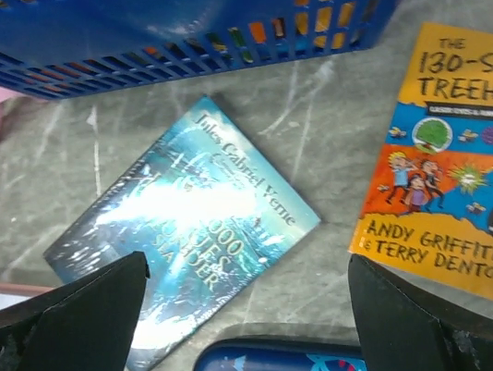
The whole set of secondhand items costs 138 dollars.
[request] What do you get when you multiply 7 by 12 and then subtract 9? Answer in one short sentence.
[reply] The result is 75.
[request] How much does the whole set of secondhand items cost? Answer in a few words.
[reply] 138 dollars
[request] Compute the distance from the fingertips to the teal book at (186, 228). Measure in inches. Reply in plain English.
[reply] It measures 7.0 in.
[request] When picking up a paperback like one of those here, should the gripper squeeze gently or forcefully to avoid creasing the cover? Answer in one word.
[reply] Gently
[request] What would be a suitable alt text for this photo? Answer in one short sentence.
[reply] Two books lie on a gray surface near a blue basket, seen between black gripper fingers.
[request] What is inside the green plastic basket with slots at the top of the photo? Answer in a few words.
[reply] The basket is blue, not green.
